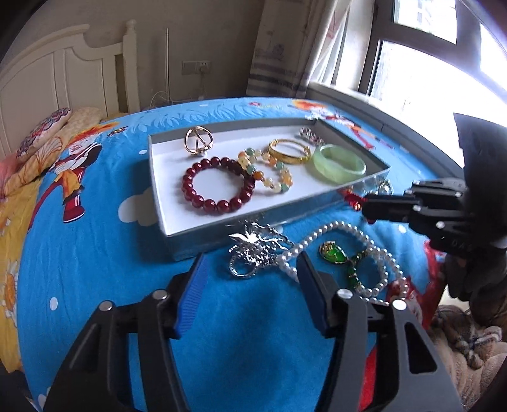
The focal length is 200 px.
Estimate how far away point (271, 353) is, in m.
0.097
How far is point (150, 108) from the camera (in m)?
0.871
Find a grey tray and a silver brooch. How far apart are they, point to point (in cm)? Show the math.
Grey tray: pixel (177, 244), depth ≈ 12.1 cm
Silver brooch: pixel (253, 250), depth ≈ 14.0 cm
Gap across the image ≈ 5.1 cm
Depth gap = 14.0 − 12.1 = 1.9 cm
Distance = √(gap across the image² + depth gap²) = √(5.1² + 1.9²) = 5.4 cm
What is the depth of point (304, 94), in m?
0.709
